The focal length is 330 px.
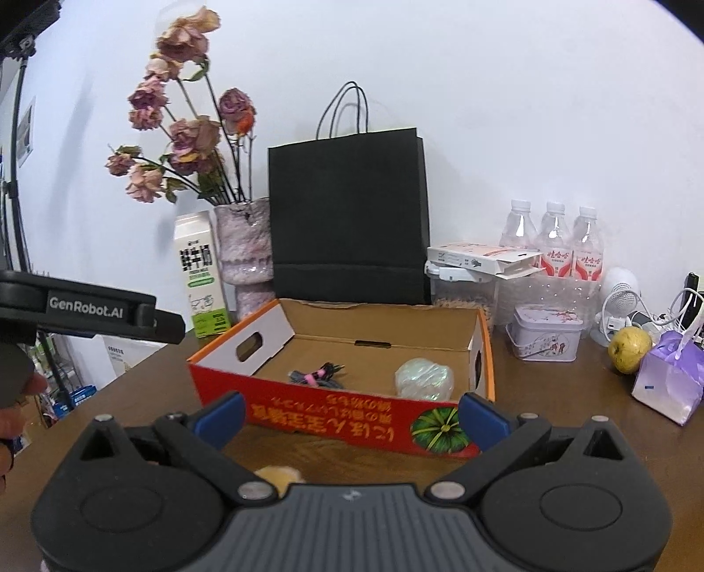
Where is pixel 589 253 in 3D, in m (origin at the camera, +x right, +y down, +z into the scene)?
(0.375, -0.102, 0.412)

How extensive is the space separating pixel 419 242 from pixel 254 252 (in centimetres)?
27.6

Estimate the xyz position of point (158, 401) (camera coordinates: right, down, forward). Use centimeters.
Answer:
(-26.8, 11.5, 38.5)

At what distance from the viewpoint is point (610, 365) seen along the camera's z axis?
1.235 ft

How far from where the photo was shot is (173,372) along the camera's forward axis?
458 mm

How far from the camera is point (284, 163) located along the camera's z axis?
1.535ft

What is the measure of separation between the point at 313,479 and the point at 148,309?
0.215 meters

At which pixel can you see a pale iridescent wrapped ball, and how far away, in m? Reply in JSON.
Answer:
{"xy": [425, 379], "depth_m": 0.315}

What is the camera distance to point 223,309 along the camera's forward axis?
0.577 meters

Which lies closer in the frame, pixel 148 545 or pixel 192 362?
pixel 148 545

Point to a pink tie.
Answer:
(312, 379)

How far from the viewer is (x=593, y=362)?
1.285 ft

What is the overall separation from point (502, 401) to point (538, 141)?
1.361ft

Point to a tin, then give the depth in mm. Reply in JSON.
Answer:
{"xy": [548, 339], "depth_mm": 402}

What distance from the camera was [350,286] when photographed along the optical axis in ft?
1.633

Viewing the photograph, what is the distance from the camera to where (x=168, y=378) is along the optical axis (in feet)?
1.452

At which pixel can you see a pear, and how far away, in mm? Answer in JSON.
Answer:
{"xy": [629, 350], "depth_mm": 324}

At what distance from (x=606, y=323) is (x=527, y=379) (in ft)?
0.711

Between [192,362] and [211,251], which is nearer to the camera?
[192,362]

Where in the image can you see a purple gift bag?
(669, 383)

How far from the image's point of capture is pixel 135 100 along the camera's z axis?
1.067 feet

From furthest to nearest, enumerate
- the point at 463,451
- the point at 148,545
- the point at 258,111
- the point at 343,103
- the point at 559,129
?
the point at 258,111 > the point at 343,103 > the point at 559,129 > the point at 463,451 > the point at 148,545
